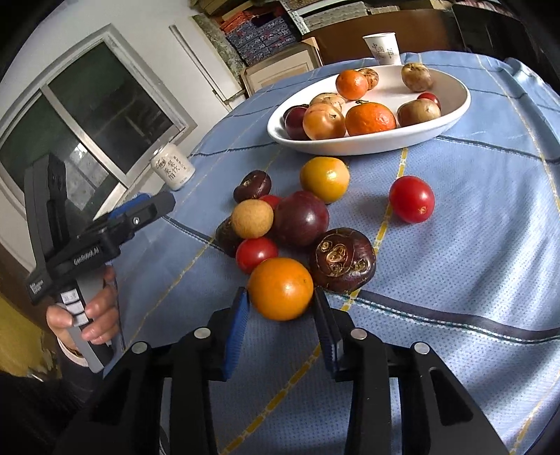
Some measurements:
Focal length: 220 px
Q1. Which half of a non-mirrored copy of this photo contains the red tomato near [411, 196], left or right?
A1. right

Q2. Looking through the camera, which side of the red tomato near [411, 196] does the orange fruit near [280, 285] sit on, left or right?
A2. left

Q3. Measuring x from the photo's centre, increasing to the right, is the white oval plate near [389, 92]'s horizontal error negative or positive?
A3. positive

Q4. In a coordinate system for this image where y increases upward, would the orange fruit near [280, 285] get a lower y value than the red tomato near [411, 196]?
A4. yes

